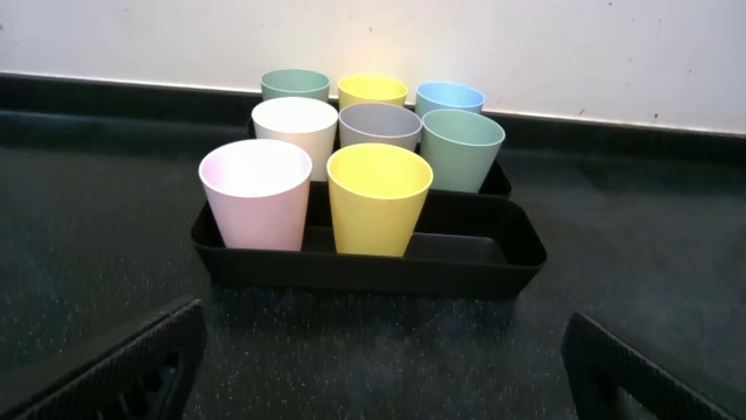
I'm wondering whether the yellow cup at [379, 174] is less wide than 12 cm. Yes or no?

yes

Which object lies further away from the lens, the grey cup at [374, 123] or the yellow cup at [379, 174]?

the grey cup

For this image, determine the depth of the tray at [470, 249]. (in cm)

35 cm

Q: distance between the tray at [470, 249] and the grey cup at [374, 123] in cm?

15 cm

